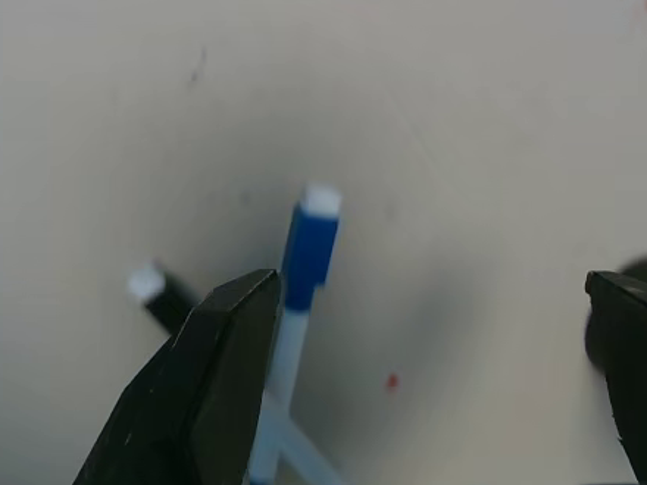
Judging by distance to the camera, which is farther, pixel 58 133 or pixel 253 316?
pixel 58 133

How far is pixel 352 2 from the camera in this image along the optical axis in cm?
16.7

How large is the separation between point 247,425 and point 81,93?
4.00 inches

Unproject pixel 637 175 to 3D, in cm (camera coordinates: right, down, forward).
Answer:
(12.4, -2.7, 21.6)

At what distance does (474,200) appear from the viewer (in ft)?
0.653

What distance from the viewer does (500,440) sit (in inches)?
9.45

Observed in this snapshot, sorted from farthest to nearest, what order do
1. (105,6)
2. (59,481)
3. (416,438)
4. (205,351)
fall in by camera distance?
(416,438)
(59,481)
(105,6)
(205,351)

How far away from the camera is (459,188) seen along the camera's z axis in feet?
0.642

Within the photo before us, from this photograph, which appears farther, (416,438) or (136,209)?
(416,438)

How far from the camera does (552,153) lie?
0.662 feet

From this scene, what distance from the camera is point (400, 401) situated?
0.218 meters

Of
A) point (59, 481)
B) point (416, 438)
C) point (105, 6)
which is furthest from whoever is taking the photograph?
point (416, 438)

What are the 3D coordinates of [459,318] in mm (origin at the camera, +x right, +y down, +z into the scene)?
(52, 29, 213)

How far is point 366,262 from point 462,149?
5.0 cm

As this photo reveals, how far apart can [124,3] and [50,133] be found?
0.039 m

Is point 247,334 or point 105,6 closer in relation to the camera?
point 247,334

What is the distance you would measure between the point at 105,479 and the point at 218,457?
2.0 cm

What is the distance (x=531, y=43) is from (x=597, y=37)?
27mm

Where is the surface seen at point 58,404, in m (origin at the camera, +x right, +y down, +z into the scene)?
(-0.081, 0.050, 0.182)

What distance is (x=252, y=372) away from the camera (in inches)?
4.32

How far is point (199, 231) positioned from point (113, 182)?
27mm

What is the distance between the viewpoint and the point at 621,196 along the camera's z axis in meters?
0.216

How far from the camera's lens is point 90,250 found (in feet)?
0.558
